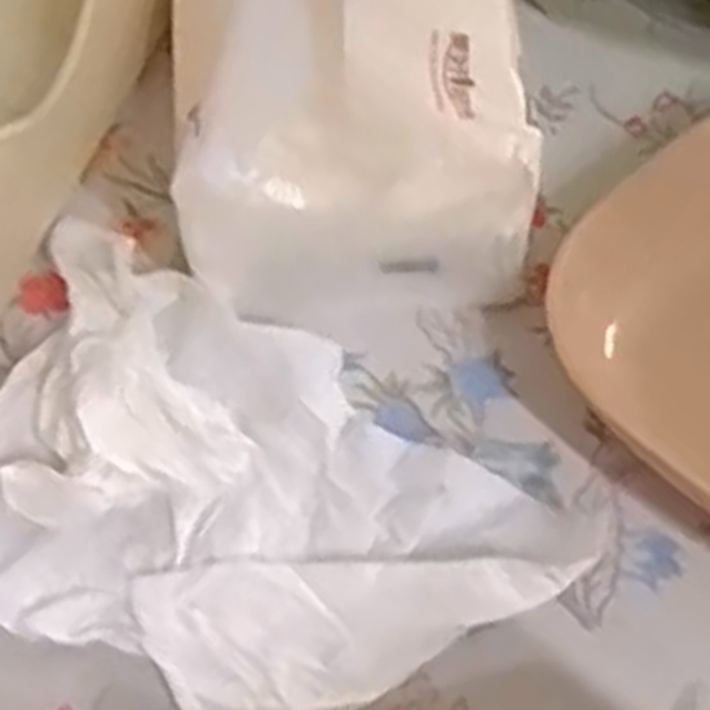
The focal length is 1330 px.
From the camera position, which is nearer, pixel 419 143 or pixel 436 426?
pixel 419 143

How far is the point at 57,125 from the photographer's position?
1.152 ft

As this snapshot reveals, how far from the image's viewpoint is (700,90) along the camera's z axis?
39.8 centimetres

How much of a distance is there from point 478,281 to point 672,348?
0.05 m

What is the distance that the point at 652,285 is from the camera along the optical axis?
34.6cm

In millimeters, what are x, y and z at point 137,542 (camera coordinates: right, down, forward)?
(-52, 45, 327)

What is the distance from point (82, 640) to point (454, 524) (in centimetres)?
9.2

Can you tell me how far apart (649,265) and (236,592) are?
0.14m

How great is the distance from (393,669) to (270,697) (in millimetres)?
29

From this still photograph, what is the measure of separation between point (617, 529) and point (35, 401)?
149 mm

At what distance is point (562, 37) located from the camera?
408 mm

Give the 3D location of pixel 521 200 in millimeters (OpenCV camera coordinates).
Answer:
(40, -37, 315)

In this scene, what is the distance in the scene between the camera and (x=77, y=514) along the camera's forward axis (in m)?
0.32

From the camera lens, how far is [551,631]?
31.6cm

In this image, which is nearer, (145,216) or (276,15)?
(276,15)

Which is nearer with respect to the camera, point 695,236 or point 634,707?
point 634,707

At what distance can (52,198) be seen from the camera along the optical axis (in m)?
0.36

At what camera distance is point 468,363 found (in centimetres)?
35.5

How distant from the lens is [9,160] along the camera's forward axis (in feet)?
1.10

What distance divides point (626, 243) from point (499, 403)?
2.12 inches

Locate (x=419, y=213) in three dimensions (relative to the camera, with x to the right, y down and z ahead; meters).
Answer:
(0.016, -0.034, 0.320)
